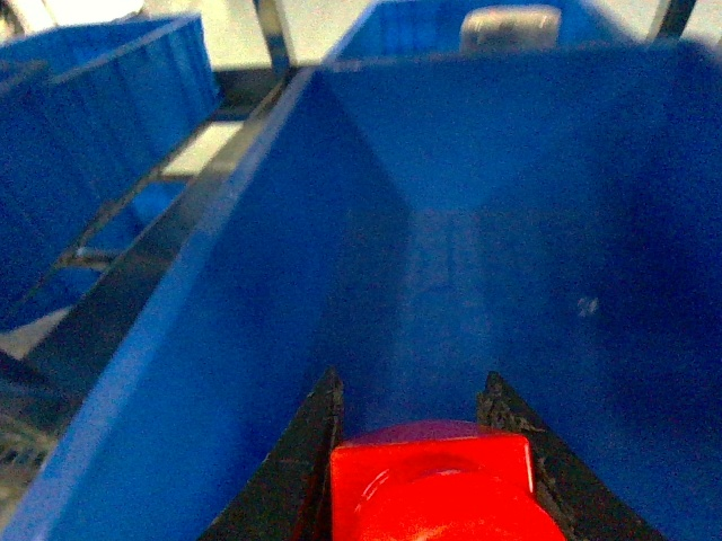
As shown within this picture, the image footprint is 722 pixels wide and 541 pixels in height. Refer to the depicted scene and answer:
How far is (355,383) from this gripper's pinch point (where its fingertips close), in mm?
275

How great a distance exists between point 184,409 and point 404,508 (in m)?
0.174

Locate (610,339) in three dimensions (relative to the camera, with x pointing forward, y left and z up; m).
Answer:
(0.372, -0.198, -0.047)

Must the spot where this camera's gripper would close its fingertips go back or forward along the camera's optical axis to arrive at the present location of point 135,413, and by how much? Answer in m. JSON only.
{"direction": "forward", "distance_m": 0.077}

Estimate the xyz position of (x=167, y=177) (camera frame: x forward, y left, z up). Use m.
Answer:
(0.802, 0.355, 0.187)

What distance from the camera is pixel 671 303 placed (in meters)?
0.388

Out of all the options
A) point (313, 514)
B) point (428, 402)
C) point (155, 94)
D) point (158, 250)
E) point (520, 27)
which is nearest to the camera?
point (313, 514)

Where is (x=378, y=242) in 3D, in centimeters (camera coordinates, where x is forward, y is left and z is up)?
(49.3, -1.0, 4.3)

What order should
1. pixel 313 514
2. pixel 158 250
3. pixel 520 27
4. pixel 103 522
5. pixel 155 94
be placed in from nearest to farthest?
pixel 313 514
pixel 103 522
pixel 158 250
pixel 520 27
pixel 155 94

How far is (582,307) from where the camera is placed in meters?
0.400

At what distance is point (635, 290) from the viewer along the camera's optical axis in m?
0.406

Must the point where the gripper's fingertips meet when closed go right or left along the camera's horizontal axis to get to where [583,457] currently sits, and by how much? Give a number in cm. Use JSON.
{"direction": "right", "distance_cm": 13.5}

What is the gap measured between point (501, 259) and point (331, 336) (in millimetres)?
188

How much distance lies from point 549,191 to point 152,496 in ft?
1.517

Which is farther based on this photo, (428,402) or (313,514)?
(428,402)

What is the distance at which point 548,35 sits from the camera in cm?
59.9

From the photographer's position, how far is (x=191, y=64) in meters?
0.801

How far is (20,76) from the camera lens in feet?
1.546

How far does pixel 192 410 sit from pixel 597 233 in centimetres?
41.9

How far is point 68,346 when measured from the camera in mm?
377

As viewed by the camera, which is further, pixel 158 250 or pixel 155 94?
pixel 155 94

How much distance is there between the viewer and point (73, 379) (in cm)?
37.8

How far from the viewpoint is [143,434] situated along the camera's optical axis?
0.598ft

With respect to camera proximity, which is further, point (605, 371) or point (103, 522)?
point (605, 371)

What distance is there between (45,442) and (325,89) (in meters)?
0.389

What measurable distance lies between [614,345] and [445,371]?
13.8cm

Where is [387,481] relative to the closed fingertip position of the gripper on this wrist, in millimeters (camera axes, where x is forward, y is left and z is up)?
(-34, 6, -7)
